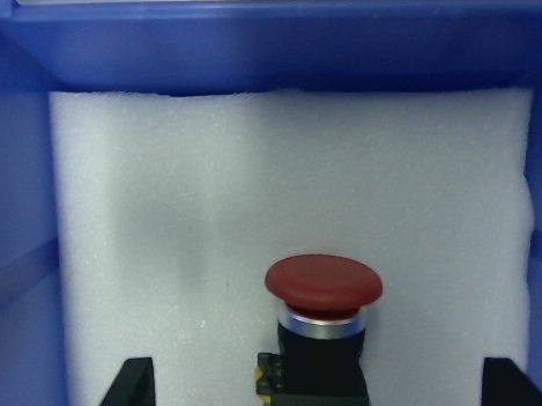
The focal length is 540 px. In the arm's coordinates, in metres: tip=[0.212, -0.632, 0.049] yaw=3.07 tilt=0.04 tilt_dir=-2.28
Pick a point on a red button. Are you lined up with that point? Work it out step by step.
Red button: at (320, 286)
Spot straight below the gripper: (319, 351)
Gap right in the picture: about 0.000 m
Gap up in the picture: about 0.021 m
Picture right, in the arm's axes = (cos(yaw), sin(yaw)) = (cos(3.07), sin(3.07)) = (-0.997, 0.072)
Picture up, in the arm's axes = (-sin(yaw), cos(yaw)) = (-0.072, -0.997)
Move = gap right * picture right + gap up * picture up = 0.000 * (-0.997, 0.072) + 0.021 * (-0.072, -0.997) = (-0.002, -0.021) m
Goal = tip + move = (0.212, -0.632) + (-0.002, -0.021) = (0.210, -0.653) m
Distance to move = sqrt((-0.002)^2 + (-0.021)^2) = 0.021 m
Lined up (within 0.02 m)? 0.021 >= 0.02, so no
